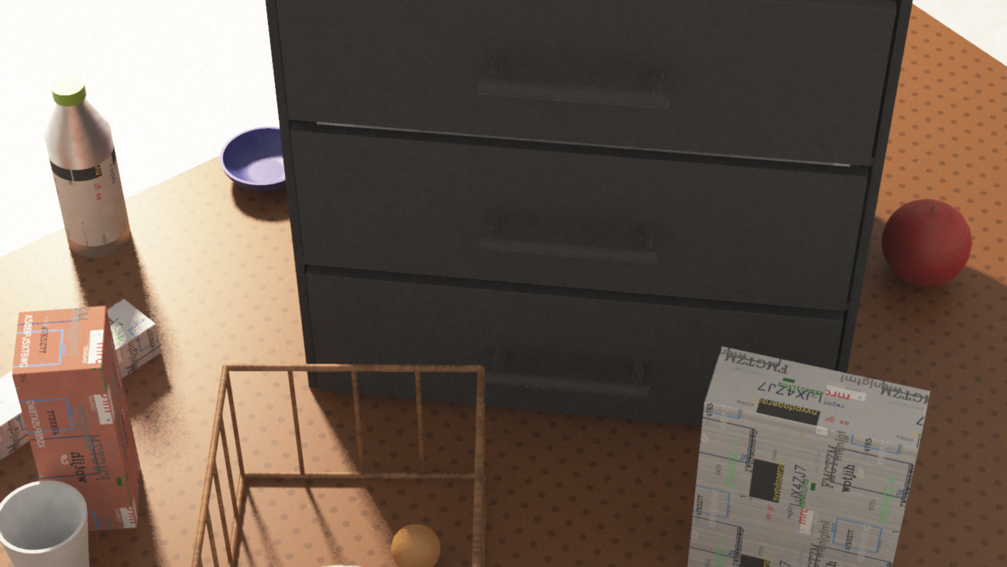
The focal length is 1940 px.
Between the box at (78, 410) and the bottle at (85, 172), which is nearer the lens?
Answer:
The box
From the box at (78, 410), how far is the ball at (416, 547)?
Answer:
0.3 m
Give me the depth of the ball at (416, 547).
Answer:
1.5 m
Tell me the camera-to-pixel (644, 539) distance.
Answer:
1.6 m
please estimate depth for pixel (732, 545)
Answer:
1.5 m
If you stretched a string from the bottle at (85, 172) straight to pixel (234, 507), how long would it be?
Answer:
0.4 m
